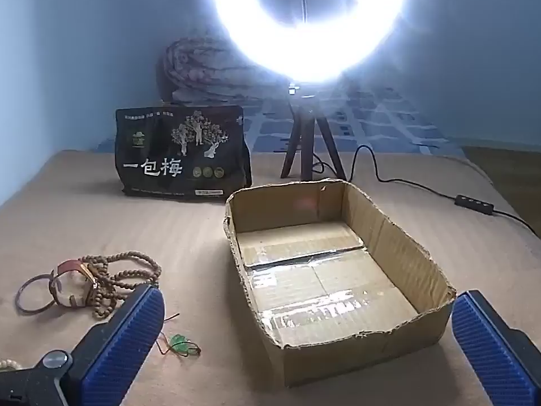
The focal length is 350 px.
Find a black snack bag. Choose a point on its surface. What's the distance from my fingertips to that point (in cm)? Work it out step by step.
Where the fingertips would meet: pixel (308, 282), depth ≈ 12.9 cm
Black snack bag: pixel (168, 151), depth ≈ 54.4 cm
Forward = object depth − fingertip depth = 54.4 − 12.9 = 41.5 cm
Right of the fingertips ≈ -22.7 cm
Down from the fingertips ≈ -9.4 cm
Distance = √(forward² + right² + down²) = √(41.5² + (-22.7)² + (-9.4)²) = 48.2 cm
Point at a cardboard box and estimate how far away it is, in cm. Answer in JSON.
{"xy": [341, 291], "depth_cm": 36.3}
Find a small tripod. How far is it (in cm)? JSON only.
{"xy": [307, 112], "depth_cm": 53.4}
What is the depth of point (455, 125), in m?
1.837
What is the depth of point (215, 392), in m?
0.250
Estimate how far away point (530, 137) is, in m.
1.835
